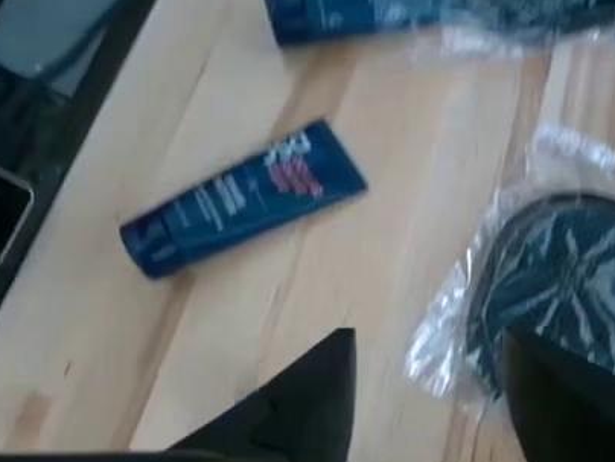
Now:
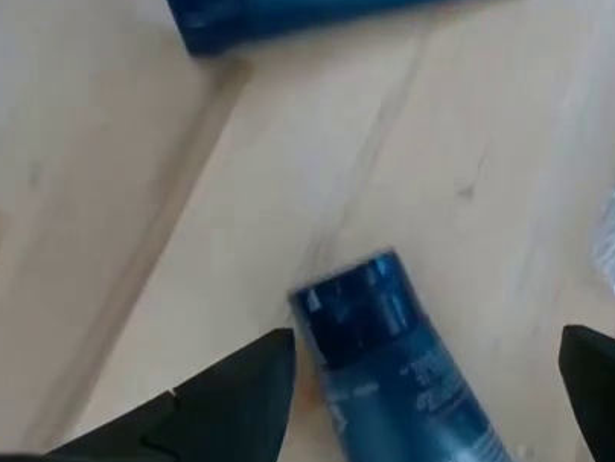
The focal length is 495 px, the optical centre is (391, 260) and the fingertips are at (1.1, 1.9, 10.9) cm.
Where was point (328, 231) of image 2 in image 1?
[247, 377]
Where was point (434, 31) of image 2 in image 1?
[309, 230]
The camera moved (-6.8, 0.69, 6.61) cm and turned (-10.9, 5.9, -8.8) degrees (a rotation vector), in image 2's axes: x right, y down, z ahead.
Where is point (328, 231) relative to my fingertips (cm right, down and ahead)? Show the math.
Match in image 1: (247, 377)
Lens distortion: small
Corrected for the turn = (247, 377) rotated by (10.9, -5.9, 8.8) degrees = (184, 256)
Disparity in x = 184 − 328 = -144 px
Pixels from centre = 184 − 391 = -207 px
Depth = (focal length × move right − pixels from centre × move ahead) ÷ disparity = (495 × (-6.8) − (-207) × 6.61) ÷ (-144) = (-3366 − (-1368.27)) ÷ (-144) = -1997.73 ÷ (-144) = 13.9 cm
Right of the camera = (x − centre x) × depth ÷ focal length = (328 − 391) × 13.9 ÷ 495 = -1.8 cm
Down from the camera = (y − centre y) × depth ÷ focal length = (231 − 260) × 13.9 ÷ 495 = -0.8 cm
From the fingertips = (right, down, depth) − fingertips = (-1.8, -0.8, 13.9) − (1.1, 1.9, 10.9) = (-2.9, -2.7, 3.0) cm
If I closed now, would that point be between the fingertips? no
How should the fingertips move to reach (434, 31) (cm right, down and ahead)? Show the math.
Match in image 1: (309, 230)
Lens distortion: small
Corrected for the turn = (309, 230) rotated by (10.9, -5.9, 8.8) degrees = (265, 115)
Disparity in x = 265 − 434 = -169 px
Pixels from centre = 265 − 391 = -126 px
Depth = (focal length × move right − pixels from centre × move ahead) ÷ disparity = (495 × (-6.8) − (-126) × 6.61) ÷ (-169) = (-3366 − (-832.86)) ÷ (-169) = -2533.14 ÷ (-169) = 15.0 cm
Right of the camera = (x − centre x) × depth ÷ focal length = (434 − 391) × 15.0 ÷ 495 = 1.3 cm
Down from the camera = (y − centre y) × depth ÷ focal length = (31 − 260) × 15.0 ÷ 495 = -6.9 cm
From the fingertips = (right, down, depth) − fingertips = (1.3, -6.9, 15.0) − (1.1, 1.9, 10.9) = (0.2, -8.8, 4.1) cm
If I closed now, would that point be between the fingertips? no
